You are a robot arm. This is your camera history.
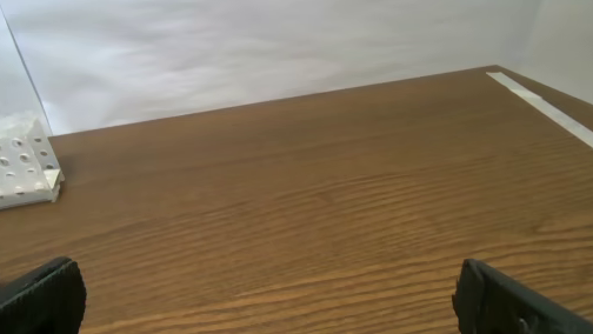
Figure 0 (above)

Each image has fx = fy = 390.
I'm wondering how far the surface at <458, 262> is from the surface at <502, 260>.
around 3.7 cm

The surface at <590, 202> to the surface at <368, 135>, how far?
around 24.5 cm

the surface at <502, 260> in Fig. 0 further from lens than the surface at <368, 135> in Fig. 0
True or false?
false

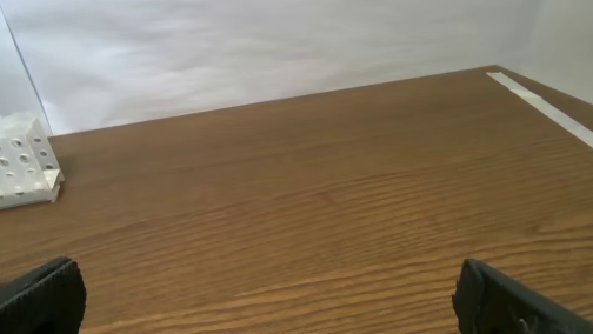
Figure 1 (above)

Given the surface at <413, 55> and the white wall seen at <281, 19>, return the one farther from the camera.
the surface at <413, 55>

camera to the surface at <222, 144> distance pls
around 53.1 cm

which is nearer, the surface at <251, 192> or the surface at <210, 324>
the surface at <210, 324>

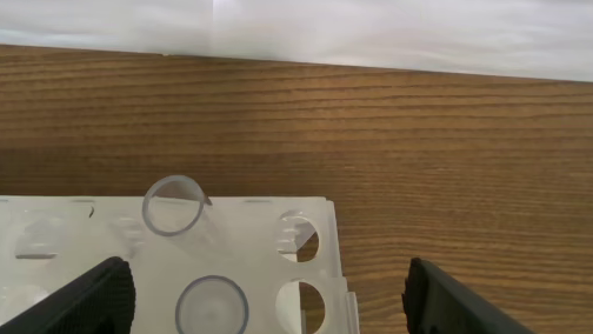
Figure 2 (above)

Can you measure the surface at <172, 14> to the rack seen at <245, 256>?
around 18.0 cm

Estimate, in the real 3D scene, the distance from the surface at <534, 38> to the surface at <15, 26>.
around 36.8 cm

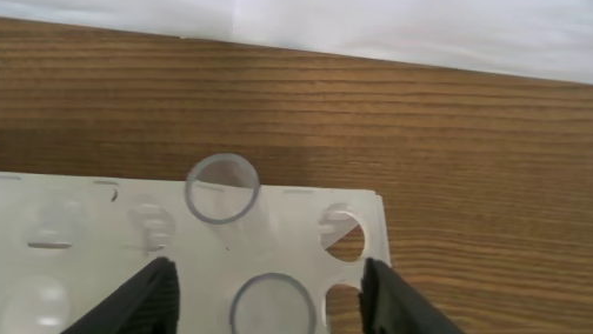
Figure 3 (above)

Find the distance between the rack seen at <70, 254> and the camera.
around 12.1 cm

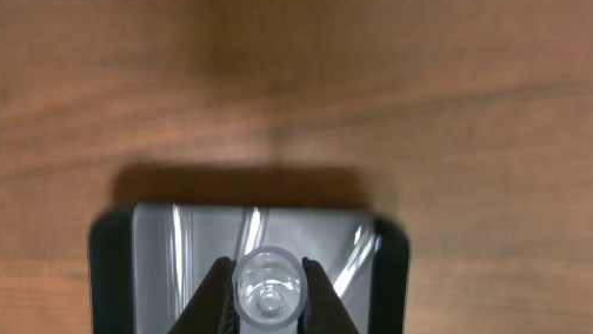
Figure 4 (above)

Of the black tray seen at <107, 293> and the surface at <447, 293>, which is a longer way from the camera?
the surface at <447, 293>

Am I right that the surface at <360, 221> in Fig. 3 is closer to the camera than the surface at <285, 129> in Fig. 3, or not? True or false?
true

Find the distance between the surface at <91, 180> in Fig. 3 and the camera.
around 12.7 cm

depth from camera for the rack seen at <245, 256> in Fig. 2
around 13.8 cm

